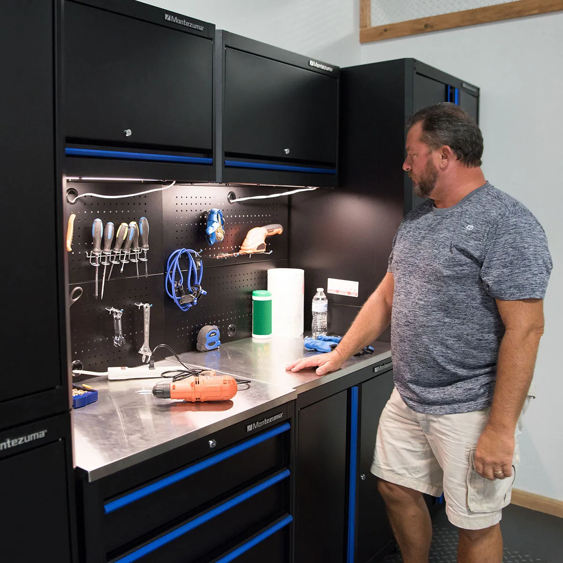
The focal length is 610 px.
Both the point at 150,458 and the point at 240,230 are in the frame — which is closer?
the point at 150,458

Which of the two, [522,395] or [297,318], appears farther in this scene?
[297,318]

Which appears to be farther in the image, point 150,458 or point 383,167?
point 383,167

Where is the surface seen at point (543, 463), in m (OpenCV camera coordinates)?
(1.36, 0.95, 3.20)

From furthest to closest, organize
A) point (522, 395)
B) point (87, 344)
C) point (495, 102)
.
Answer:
1. point (495, 102)
2. point (87, 344)
3. point (522, 395)

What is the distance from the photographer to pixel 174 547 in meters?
1.70

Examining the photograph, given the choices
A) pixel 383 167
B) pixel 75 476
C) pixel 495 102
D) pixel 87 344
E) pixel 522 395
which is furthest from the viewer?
pixel 495 102

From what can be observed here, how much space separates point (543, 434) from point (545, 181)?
129 centimetres

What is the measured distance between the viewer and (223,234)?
262 centimetres

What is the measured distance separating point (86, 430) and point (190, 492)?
1.12 ft

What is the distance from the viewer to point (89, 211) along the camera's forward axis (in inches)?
83.6

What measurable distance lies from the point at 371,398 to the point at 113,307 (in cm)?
110

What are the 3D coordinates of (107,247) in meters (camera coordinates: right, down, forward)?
(-0.61, -0.12, 2.15)

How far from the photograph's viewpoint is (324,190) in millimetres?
2910

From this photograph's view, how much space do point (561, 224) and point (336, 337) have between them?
1.29 metres

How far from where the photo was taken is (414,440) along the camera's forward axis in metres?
2.18

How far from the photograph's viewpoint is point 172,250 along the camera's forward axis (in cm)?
246

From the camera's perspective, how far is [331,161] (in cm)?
275

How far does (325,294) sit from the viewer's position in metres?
2.97

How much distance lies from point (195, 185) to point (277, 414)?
3.35ft

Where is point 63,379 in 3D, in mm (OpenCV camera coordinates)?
(-486, 219, 1367)

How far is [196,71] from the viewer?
2.05m

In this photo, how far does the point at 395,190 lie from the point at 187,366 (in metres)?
1.15
